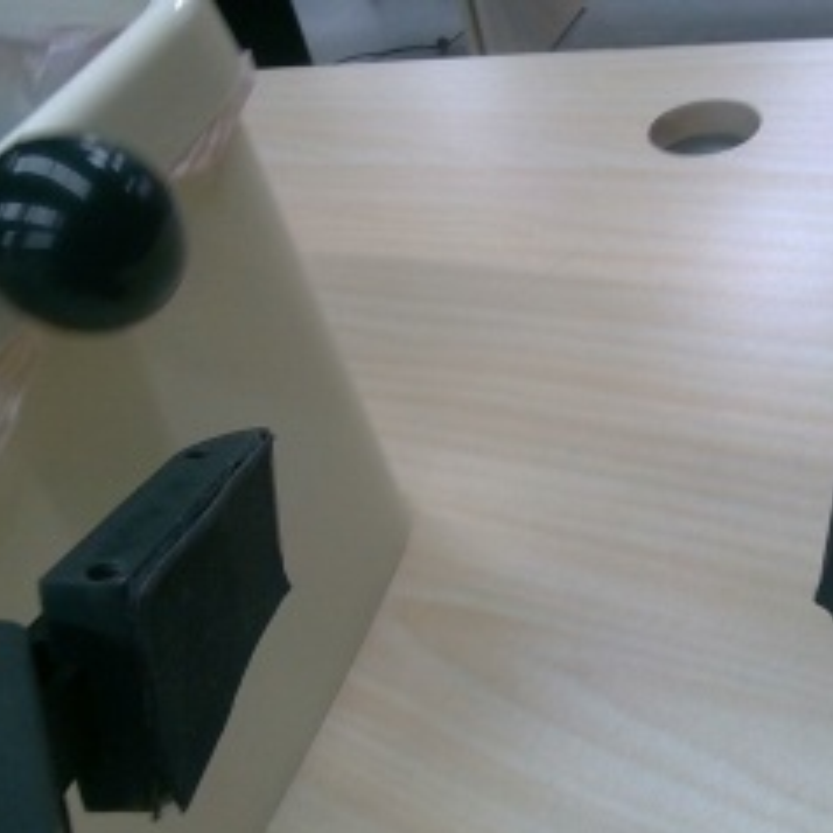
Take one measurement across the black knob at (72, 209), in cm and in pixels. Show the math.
True size ≈ 2.5 cm
Edge pixels: (58, 138), (96, 330)
Apparent size = √((96 − 58)² + (330 − 138)²) = 196 px
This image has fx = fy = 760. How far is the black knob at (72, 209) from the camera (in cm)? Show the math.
Distance = focal length × true size ÷ apparent size = 760 × 2.5 ÷ 196 = 9.7 cm
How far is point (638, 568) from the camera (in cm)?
20.9
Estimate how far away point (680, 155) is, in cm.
35.3
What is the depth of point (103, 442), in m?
0.125
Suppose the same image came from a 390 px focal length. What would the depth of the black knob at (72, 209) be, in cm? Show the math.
Distance = focal length × true size ÷ apparent size = 390 × 2.5 ÷ 196 = 5.0 cm
